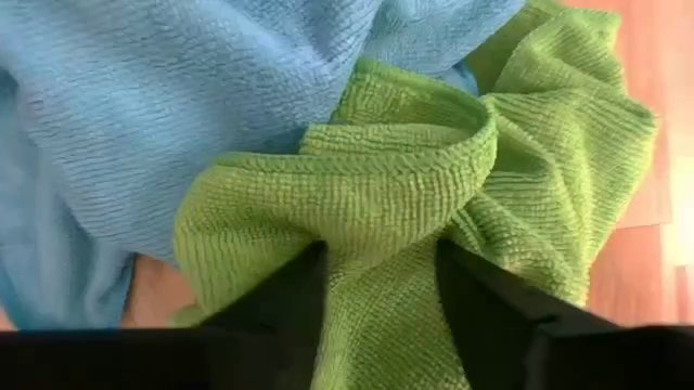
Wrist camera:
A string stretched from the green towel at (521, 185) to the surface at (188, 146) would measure 102 mm.
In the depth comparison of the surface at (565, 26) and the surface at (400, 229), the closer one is the surface at (400, 229).
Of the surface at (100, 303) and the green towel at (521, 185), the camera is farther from the surface at (100, 303).
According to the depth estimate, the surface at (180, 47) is 87 mm from the camera.
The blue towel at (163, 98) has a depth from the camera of 96 mm.
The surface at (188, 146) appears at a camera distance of 101 mm.
